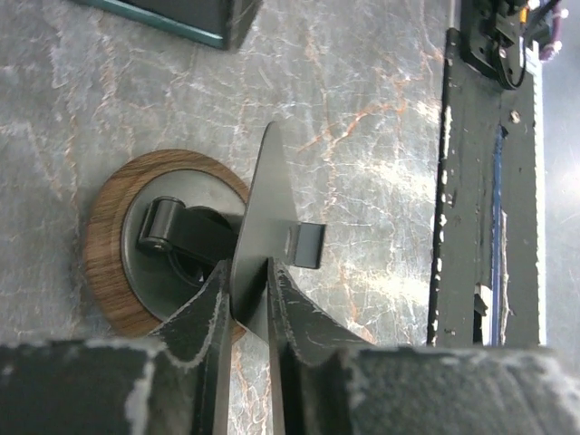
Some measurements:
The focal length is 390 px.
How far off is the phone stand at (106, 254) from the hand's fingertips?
I'd put it at 5.7 cm.
